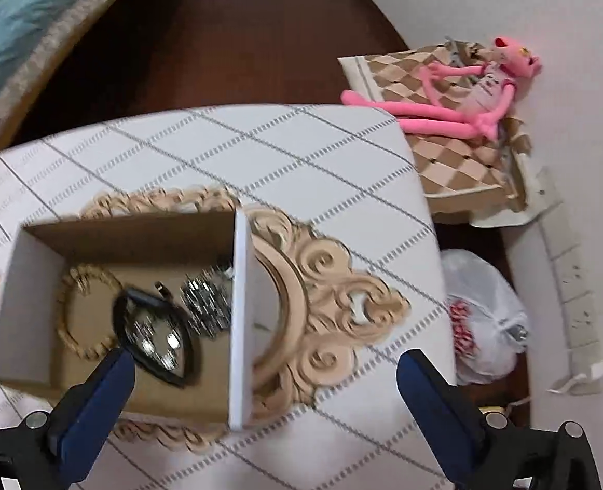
In this picture, how far from the camera is point (465, 411)? Answer in mm. No need to be exact. Spell it out. -> seventy-three millimetres
In this picture, how far from the camera is the box located at (242, 318)? Answer in mm. No need to be exact. Spell it out. -> one hundred fifty-four millimetres
In this picture, how far from the camera is the white plastic bag located at (485, 318)? Answer in mm. No need to be exact. Spell it out. -> five hundred four millimetres
In this picture, how far from the camera is point (277, 37)? Answer in mm. No need to be exact. Spell it out. -> one thousand one hundred fifty millimetres
In this picture, how far from the camera is point (124, 285)? Answer in mm. No need to be exact. Spell it out. -> two hundred twenty-six millimetres
In this picture, how far from the camera is point (333, 102)? Answer in mm. No need to be exact. Spell it out. -> nine hundred seventy millimetres
Tell me if point (393, 312) is farther away than point (444, 271). Write 1 for yes and 0 for no. -> 0
